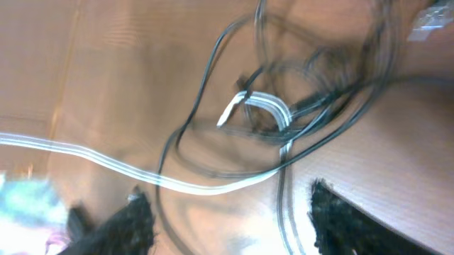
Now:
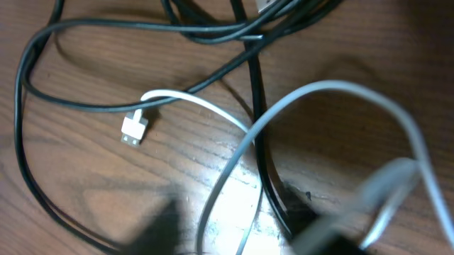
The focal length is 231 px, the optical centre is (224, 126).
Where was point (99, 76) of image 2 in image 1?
[210, 150]
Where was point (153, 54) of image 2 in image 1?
[241, 142]
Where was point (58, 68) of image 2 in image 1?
[189, 141]
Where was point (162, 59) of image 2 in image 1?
[245, 145]
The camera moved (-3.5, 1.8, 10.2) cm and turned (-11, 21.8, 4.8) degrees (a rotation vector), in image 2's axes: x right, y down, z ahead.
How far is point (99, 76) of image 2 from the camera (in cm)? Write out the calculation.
Match in image 1: (210, 150)
Lens distortion: small
Without the rotation = (210, 150) rotated by (11, -21.8, -4.8) degrees = (115, 110)
Parallax in y = 110 − 76 = 34 px
Pixels from centre = 110 − 126 = -16 px
Depth = (focal length × move down − pixels from centre × move ahead) ÷ parallax = (231 × 1.8 − (-16) × 10.2) ÷ 34 = (415.8 − (-163.2)) ÷ 34 = 579 ÷ 34 = 17.0 cm
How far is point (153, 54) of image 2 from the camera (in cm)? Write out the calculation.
Match in image 1: (241, 142)
Lens distortion: small
Without the rotation = (241, 142) rotated by (11, -21.8, -4.8) degrees = (150, 99)
Parallax in y = 99 − 54 = 45 px
Pixels from centre = 99 − 126 = -27 px
Depth = (focal length × move down − pixels from centre × move ahead) ÷ parallax = (231 × 1.8 − (-27) × 10.2) ÷ 45 = (415.8 − (-275.4)) ÷ 45 = 691.2 ÷ 45 = 15.4 cm
